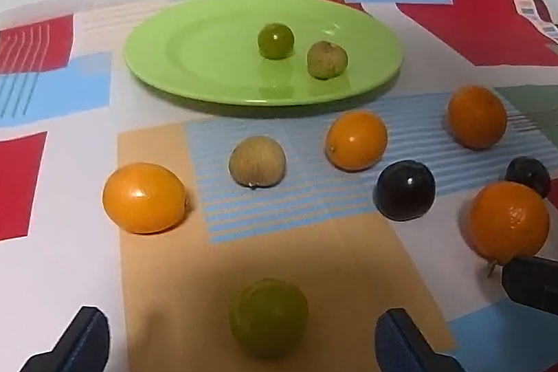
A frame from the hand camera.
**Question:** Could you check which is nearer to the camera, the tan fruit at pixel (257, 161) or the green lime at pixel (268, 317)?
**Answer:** green lime

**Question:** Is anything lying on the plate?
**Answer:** Yes, two small round items.

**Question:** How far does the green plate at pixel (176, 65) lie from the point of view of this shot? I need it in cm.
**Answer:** 30.0

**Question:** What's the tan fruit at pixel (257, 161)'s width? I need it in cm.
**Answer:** 2.9

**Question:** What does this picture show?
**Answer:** Small round fruits in orange, green, tan and dark colours sit on a patterned tablecloth and a plate.

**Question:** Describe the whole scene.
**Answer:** A table is covered with a cloth patterned in colourful blocks and stripes. Several round fruits are spread over it, and two more rest on an oval plate at the back. Dark gripper parts show at the bottom and right edges.

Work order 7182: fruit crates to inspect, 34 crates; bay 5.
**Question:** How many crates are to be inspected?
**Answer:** The work order lists 34 crates to inspect.

